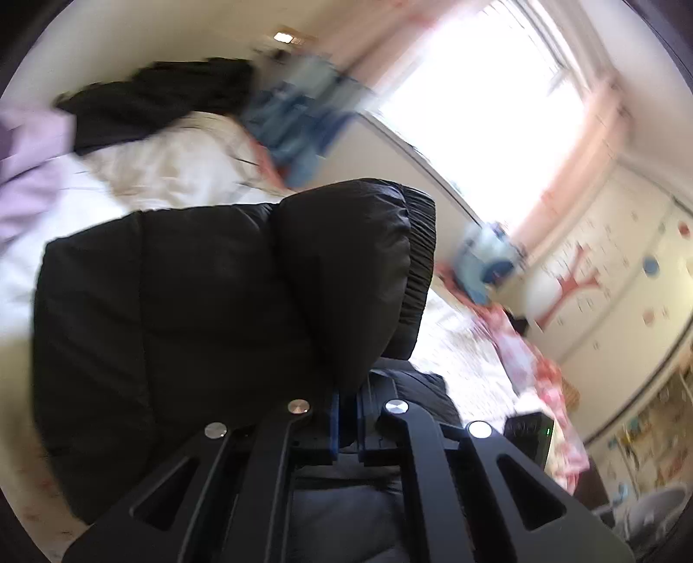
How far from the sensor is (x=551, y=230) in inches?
50.85

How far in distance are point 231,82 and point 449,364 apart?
113.7cm

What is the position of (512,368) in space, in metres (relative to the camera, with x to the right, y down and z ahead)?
(0.729, 0.345, 0.981)

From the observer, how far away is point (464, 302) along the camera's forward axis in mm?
1278

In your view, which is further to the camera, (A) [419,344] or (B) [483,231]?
(B) [483,231]

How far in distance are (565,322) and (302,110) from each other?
188.9 centimetres

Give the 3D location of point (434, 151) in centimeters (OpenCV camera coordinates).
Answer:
(42.6, -68.4, 113.7)

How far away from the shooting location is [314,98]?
0.74 metres

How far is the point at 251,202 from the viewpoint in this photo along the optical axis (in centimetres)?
63.9

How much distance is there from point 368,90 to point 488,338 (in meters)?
1.12

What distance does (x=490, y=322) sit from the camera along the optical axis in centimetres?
114.6

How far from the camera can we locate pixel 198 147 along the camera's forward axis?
1.604ft

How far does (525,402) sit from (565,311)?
105.2cm

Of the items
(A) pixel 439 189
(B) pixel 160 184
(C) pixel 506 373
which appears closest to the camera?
(B) pixel 160 184

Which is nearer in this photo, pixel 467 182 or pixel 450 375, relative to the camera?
pixel 450 375

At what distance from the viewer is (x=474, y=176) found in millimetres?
1222

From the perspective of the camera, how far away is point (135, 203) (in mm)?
366

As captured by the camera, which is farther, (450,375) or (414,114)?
(414,114)

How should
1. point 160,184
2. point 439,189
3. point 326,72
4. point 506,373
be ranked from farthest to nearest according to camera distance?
point 439,189, point 506,373, point 326,72, point 160,184

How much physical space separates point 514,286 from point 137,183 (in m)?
2.12

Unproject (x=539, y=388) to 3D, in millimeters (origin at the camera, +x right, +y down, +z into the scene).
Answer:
(843, 429, 889)

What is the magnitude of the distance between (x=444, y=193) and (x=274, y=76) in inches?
36.01

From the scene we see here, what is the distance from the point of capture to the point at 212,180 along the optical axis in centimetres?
53.4
